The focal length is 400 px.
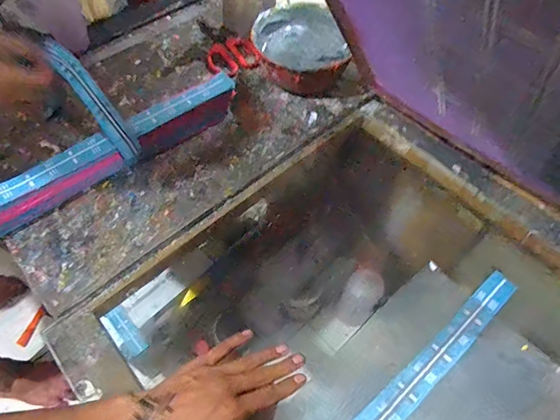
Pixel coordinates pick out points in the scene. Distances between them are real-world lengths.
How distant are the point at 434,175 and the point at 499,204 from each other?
0.317ft

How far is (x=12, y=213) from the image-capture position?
507mm

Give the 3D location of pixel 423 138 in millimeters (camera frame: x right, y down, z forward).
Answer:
(219, -110, 641)

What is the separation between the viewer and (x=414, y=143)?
2.125 ft

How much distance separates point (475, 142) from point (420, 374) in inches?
13.49

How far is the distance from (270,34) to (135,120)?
0.275m

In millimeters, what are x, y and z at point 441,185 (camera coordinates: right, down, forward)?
(244, -38, 634)

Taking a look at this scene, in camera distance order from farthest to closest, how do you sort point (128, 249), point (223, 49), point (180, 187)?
point (223, 49)
point (180, 187)
point (128, 249)

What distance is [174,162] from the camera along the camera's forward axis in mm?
599

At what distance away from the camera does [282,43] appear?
685 millimetres

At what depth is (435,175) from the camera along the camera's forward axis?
2.093ft

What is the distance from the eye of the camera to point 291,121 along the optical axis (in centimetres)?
65.8

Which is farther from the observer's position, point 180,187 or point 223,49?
point 223,49

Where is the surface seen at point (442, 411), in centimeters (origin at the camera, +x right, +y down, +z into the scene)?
(17.2, 21.5, 44.5)

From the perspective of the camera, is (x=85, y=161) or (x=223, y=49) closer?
(x=85, y=161)

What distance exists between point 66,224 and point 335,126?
1.441ft

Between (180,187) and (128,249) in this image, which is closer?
(128,249)

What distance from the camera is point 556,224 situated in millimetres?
565

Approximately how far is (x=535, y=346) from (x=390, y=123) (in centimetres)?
36.7

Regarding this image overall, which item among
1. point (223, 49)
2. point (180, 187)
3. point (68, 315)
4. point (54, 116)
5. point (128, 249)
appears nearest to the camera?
point (68, 315)

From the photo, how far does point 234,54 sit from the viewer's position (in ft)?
2.410

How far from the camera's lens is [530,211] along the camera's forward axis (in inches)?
22.65

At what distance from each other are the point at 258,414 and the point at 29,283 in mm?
327
